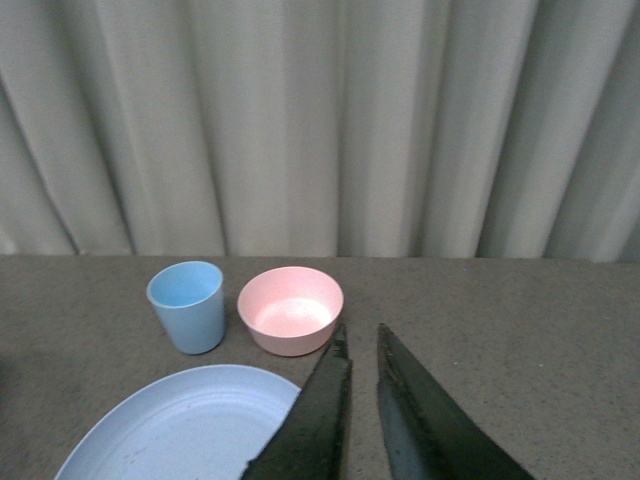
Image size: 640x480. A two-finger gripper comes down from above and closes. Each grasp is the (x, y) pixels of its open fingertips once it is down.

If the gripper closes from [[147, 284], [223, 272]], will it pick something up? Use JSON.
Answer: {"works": false, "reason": "slips"}

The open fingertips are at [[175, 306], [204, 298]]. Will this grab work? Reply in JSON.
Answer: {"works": false, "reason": "misses"}

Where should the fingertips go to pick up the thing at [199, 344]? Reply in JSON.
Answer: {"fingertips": [[147, 313], [230, 292]]}

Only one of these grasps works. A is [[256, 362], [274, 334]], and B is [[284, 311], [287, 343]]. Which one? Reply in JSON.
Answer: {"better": "A", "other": "misses"}

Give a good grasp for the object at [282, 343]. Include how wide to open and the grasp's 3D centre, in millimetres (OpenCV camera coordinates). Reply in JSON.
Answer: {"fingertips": [[262, 371], [283, 334]], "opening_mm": 56, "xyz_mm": [-51, 117, 434]}

